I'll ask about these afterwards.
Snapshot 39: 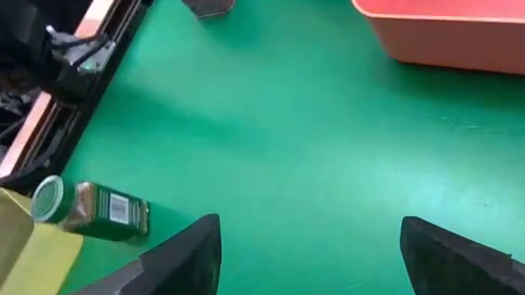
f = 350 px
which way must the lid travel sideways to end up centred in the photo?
Right
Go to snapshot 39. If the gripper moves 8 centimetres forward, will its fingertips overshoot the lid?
No
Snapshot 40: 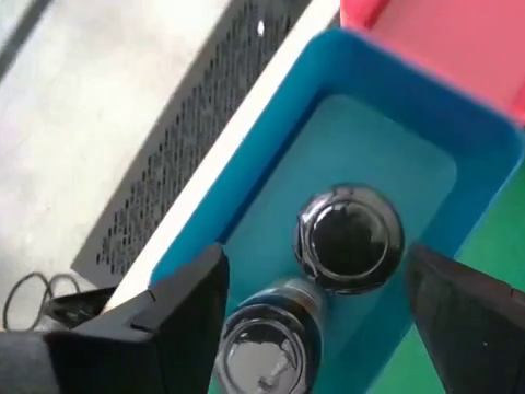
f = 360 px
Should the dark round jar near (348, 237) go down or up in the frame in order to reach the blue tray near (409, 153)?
Up
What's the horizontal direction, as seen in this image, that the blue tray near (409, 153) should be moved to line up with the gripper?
Left
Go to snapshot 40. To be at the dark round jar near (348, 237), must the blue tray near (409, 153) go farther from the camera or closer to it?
Closer
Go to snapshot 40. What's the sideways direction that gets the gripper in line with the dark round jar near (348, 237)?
Right
